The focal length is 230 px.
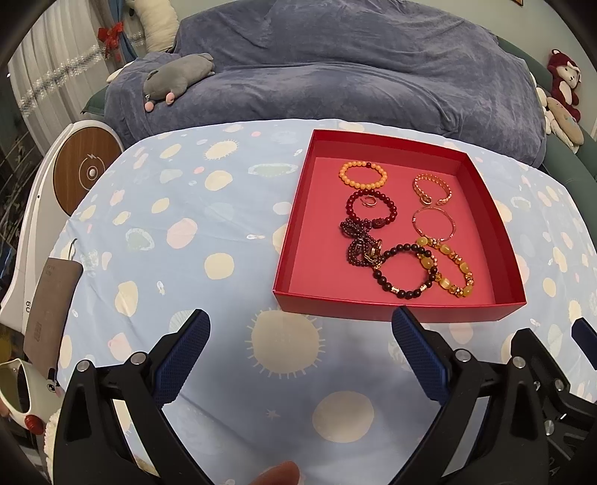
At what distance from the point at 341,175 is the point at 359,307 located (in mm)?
193

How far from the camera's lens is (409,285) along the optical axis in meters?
0.207

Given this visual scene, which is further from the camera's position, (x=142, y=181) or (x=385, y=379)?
(x=142, y=181)

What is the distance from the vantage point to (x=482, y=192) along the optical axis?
225 millimetres

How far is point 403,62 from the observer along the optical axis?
779mm

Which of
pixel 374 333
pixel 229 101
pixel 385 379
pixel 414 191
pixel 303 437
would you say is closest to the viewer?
pixel 303 437

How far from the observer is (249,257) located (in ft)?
0.786

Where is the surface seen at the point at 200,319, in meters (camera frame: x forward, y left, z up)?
(0.093, 0.044, -0.035)

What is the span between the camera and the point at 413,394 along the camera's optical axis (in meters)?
0.148

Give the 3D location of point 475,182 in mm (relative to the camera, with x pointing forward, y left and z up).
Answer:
(241, -244, 83)

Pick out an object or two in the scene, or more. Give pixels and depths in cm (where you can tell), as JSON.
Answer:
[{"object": "tablecloth", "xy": [224, 373], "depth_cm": 17.1}, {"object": "white appliance", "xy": [22, 284]}]

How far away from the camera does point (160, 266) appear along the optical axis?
239 mm

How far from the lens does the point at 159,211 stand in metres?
0.295

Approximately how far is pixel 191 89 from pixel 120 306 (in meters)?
1.016

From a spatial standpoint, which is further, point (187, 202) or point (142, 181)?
point (142, 181)

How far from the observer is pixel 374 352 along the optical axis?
0.576 ft

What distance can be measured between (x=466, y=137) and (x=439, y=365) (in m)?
0.984

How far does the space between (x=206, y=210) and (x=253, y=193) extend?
6.7 centimetres
